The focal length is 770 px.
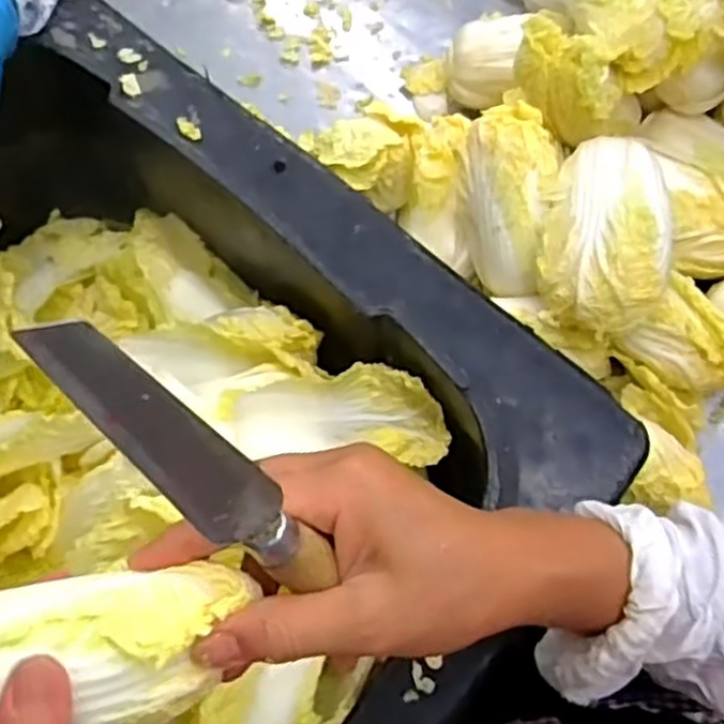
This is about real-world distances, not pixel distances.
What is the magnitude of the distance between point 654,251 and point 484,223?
11.8 cm

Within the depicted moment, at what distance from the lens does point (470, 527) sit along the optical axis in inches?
11.37

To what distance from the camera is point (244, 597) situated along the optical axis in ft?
0.927

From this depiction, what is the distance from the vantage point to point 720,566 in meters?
0.311

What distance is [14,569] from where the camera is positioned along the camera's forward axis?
1.828 feet

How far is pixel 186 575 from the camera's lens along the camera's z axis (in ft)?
0.921

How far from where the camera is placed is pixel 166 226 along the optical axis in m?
0.600

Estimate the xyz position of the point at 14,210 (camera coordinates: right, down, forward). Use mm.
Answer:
(-296, -132, 659)

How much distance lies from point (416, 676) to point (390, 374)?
0.552ft

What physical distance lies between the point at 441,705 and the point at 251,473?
18.5cm

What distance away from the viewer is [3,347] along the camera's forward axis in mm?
565

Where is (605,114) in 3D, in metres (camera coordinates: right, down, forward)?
(0.183, -0.187, 0.562)

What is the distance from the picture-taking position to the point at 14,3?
1.642ft

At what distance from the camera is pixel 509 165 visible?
0.521m

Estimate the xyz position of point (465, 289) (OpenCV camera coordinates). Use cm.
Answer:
(6.1, -4.4, 45.0)
